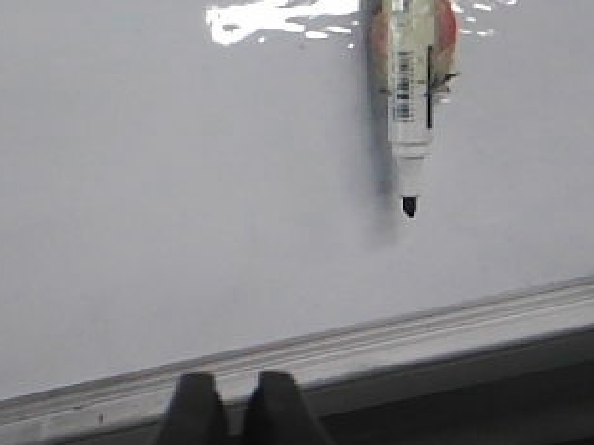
In terms of distance from the camera, by what margin does the spot at pixel (585, 384) exceed the spot at pixel (268, 283)?

11.5 centimeters

How far does the camera sit from the spot at pixel (207, 352)?

34.1 centimeters

Camera distance of the spot at pixel (432, 230)?

34.7 centimeters

What's the camera's distance to the spot at pixel (90, 190)?

32.3 centimeters

what is distance of the spot at pixel (575, 239) to the camera

35.8 centimeters

Check: the spot at pixel (117, 247) nearer than 15 centimeters to camera?

No

Let me check the distance from the spot at pixel (207, 352) to the spot at pixel (117, 247).

5.1 centimeters

